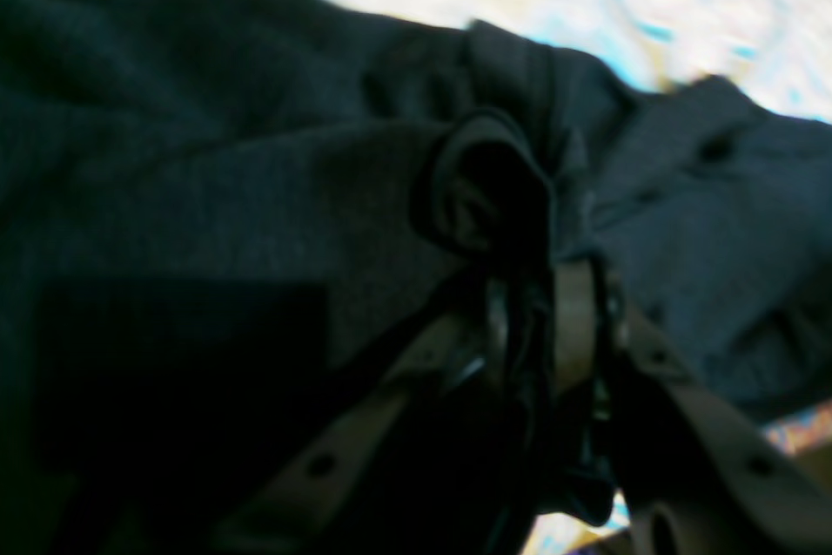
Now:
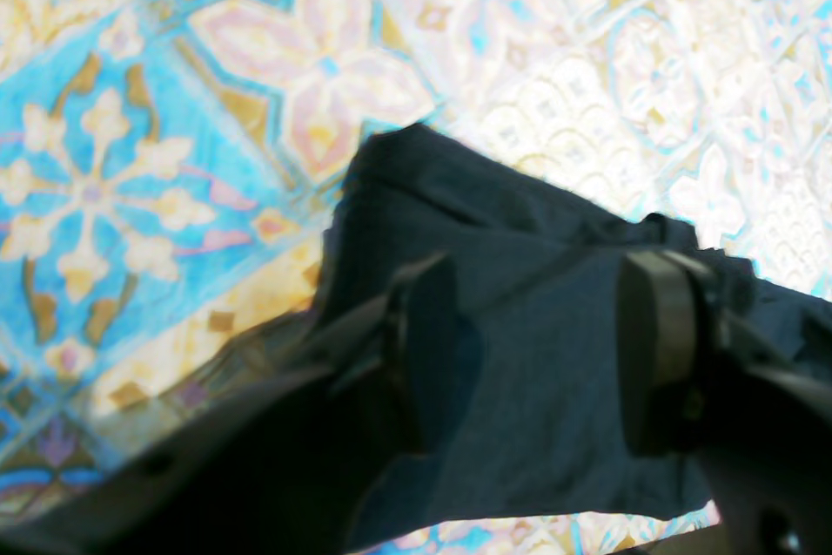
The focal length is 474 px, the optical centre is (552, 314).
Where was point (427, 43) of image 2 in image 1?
out of view
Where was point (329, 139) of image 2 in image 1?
out of view
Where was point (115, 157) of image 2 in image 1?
out of view
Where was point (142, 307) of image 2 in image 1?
out of view
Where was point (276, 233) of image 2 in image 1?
out of view
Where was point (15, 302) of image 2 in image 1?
out of view
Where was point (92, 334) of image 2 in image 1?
out of view
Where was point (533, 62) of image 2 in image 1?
out of view
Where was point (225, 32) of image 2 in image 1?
out of view
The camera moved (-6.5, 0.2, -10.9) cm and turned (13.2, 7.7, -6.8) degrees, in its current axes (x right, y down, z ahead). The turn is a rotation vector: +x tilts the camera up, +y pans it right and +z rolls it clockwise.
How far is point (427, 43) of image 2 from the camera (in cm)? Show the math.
Match in image 1: out of view, so can't triangulate
Estimated depth ≈ 21.2 cm
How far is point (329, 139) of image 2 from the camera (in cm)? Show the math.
Match in image 1: out of view, so can't triangulate
Estimated depth ≈ 18.7 cm
